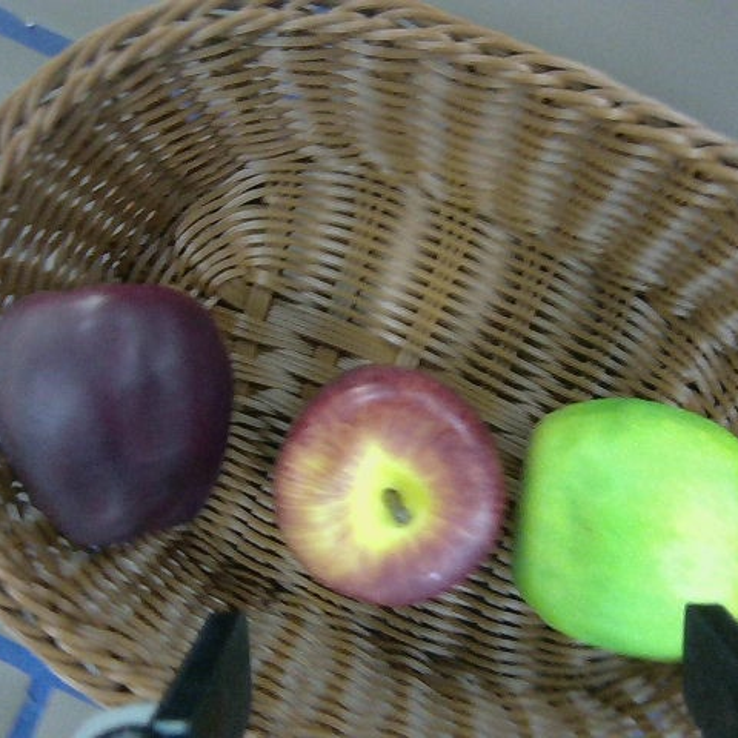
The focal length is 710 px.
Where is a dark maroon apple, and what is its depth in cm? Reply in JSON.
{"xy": [106, 377], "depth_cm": 20.7}
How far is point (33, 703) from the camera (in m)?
0.295
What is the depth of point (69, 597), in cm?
23.5
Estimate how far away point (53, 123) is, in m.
0.216
